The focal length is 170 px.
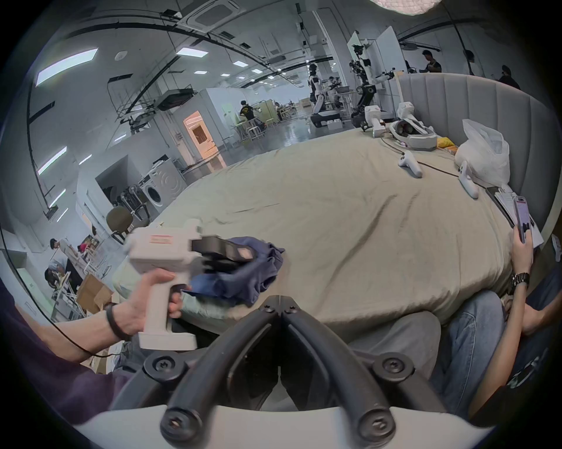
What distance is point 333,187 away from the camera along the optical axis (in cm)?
50.1

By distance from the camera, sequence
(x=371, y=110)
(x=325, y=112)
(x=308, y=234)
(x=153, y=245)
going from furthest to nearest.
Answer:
1. (x=325, y=112)
2. (x=371, y=110)
3. (x=308, y=234)
4. (x=153, y=245)

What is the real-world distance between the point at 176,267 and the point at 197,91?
27.923 feet

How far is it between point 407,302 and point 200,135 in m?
8.474

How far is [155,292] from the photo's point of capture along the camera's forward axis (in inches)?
7.31

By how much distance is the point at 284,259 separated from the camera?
1.175ft

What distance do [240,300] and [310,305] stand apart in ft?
0.455

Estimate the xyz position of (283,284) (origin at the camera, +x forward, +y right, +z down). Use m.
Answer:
(0.311, 0.004, 0.117)

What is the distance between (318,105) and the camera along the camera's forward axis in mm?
3242

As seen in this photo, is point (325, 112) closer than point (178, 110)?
Yes

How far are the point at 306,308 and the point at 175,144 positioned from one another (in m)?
8.450

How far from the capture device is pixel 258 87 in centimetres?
575.1

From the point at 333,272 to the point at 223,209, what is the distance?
520 millimetres

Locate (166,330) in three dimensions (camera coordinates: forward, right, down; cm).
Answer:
(16.6, -16.2, 15.0)

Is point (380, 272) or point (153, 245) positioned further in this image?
point (380, 272)

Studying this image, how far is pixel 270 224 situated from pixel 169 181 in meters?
2.815

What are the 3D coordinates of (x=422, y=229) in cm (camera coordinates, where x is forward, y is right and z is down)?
(27.3, 30.3, 1.0)

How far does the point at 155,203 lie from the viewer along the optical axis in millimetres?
2504

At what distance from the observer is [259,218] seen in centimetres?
51.2

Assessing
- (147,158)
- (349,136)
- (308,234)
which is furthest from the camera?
(147,158)

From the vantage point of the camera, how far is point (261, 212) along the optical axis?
0.530 m

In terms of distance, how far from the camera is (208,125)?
236.21 inches
